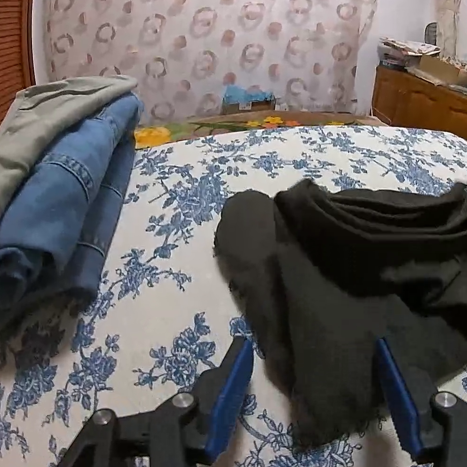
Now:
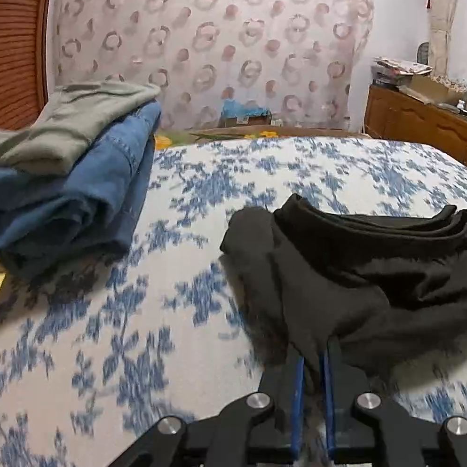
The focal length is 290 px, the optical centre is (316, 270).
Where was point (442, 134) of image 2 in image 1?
[455, 117]
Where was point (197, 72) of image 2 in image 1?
[196, 59]
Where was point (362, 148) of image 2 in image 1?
[379, 138]
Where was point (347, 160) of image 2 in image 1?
[363, 153]
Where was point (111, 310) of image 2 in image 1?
[79, 382]
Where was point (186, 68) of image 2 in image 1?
[184, 56]
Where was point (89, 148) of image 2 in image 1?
[27, 176]
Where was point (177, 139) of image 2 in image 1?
[176, 130]
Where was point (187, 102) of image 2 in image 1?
[188, 90]
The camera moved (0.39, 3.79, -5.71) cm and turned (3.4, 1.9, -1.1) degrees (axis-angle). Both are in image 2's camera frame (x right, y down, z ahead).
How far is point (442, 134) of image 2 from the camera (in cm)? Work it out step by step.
In image 1: (455, 117)
Lens distortion: too large to triangulate
Estimated depth ~ 148.8 cm
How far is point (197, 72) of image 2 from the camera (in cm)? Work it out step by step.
In image 1: (196, 59)
Lens distortion: too large to triangulate
Estimated depth ~ 148.5 cm
